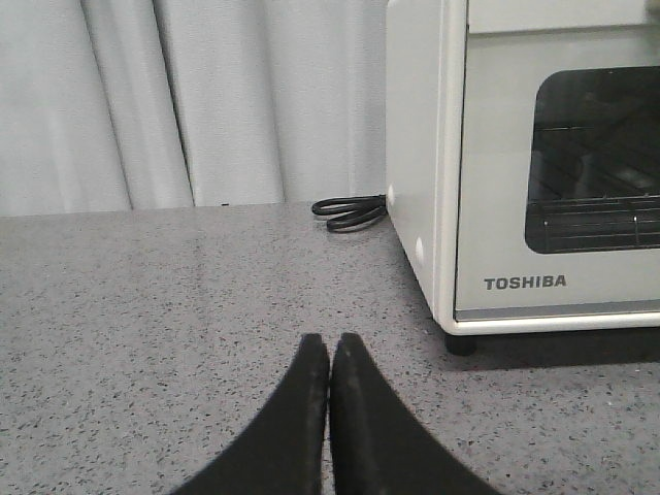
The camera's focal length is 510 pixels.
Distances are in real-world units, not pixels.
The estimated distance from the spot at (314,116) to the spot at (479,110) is 39.9 cm.
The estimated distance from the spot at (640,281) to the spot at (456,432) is 12.2 cm.
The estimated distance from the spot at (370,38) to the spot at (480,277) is 38.1 cm.
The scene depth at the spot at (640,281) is 26.3 cm.
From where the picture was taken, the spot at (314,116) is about 61.4 cm away.
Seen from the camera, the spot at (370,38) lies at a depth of 56.3 cm.
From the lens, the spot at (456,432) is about 25.0 cm away.
